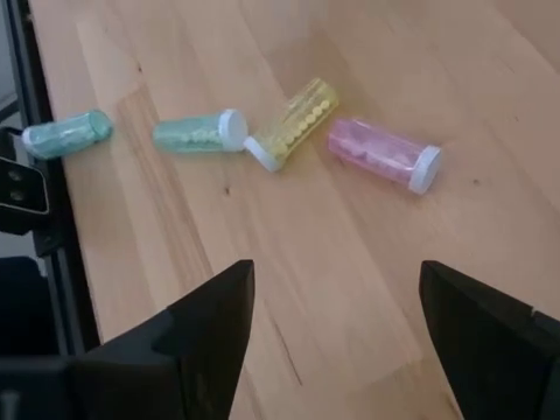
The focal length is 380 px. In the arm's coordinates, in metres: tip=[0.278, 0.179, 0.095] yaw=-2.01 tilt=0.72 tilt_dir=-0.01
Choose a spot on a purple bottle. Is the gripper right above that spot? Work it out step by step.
Purple bottle: pixel (379, 148)
Where the gripper would land: (396, 297)
Error right in the picture ≈ -0.002 m
Error up in the picture ≈ 0.080 m
Picture right, in the arm's axes = (cos(yaw), sin(yaw)) = (cos(-2.01), sin(-2.01)) = (-0.425, -0.905)
Picture up, in the arm's axes = (-sin(yaw), cos(yaw)) = (0.905, -0.425)
Move = error right × picture right + error up × picture up = -0.002 × (-0.425, -0.905) + 0.080 × (0.905, -0.425) = (0.073, -0.032) m
New position = tip + move = (0.278, 0.179) + (0.073, -0.032) = (0.351, 0.147) m
Distance to move = √(0.073² + (-0.032)²) = 0.080 m
Lined up (within 0.02 m)? 0.080 ≥ 0.02, so no
